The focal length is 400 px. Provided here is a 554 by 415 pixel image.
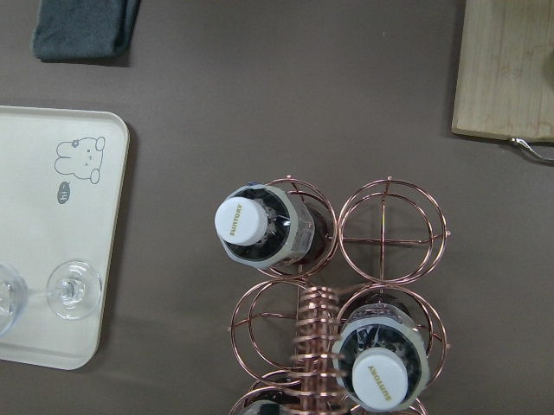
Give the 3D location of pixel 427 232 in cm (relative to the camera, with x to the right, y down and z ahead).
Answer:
(16.4, 2.4, 44.2)

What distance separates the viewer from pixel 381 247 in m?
0.443

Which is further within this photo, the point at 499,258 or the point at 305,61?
the point at 305,61

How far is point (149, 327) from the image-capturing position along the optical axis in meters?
0.465

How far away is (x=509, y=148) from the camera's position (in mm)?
442

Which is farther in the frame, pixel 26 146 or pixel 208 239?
pixel 26 146

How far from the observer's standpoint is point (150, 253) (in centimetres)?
47.7

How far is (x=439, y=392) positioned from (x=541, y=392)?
0.101 metres

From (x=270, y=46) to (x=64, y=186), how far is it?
0.308 m

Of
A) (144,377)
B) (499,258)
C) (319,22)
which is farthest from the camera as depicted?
(319,22)

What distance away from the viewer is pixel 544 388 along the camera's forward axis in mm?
407

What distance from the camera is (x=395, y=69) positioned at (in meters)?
0.470

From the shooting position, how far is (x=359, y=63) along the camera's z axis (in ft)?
1.562

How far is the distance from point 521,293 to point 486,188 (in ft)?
0.383

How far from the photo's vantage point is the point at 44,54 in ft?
1.693

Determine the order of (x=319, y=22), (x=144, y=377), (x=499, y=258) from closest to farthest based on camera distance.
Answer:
(x=499, y=258) < (x=144, y=377) < (x=319, y=22)

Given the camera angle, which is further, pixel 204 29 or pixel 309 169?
pixel 204 29

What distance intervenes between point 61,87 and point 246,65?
0.244 meters

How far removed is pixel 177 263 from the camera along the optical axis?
0.472 metres

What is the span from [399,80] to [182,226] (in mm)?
306

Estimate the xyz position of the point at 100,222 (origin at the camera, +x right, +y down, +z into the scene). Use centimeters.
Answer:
(-21.4, 1.5, 48.8)

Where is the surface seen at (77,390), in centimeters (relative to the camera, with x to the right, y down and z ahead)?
(-23.2, 21.0, 46.5)

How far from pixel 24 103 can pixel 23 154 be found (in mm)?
69
